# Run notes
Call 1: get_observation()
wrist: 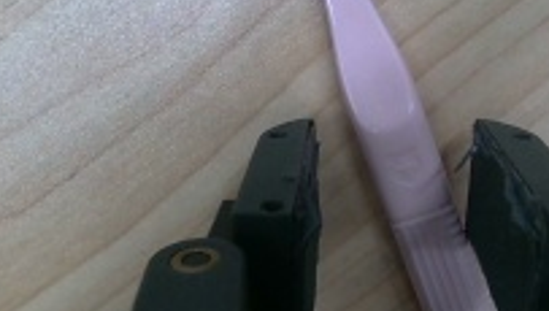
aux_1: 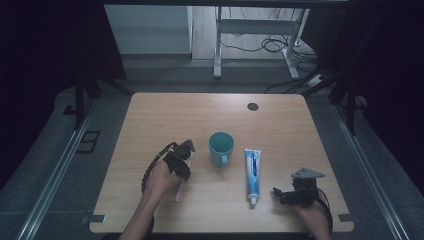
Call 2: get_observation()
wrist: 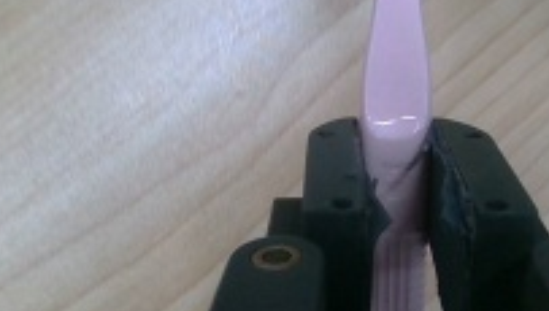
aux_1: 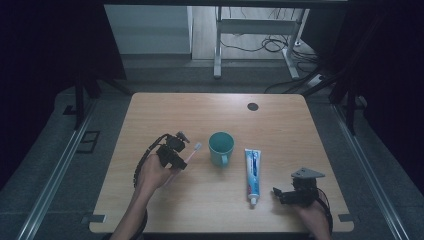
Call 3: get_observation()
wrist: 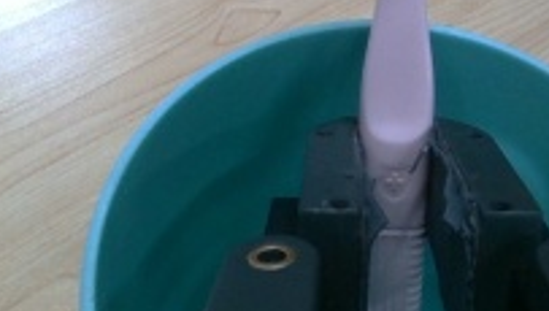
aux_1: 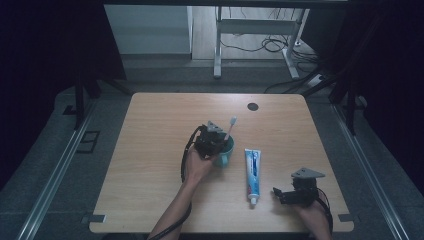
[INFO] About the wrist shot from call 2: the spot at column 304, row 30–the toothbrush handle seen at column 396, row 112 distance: 6.2 centimeters
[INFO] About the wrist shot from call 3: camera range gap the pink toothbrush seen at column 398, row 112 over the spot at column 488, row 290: 2.1 centimeters
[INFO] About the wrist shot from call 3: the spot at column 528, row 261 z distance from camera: 7.4 centimeters
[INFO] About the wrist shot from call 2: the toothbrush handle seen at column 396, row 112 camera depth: 10.0 centimeters
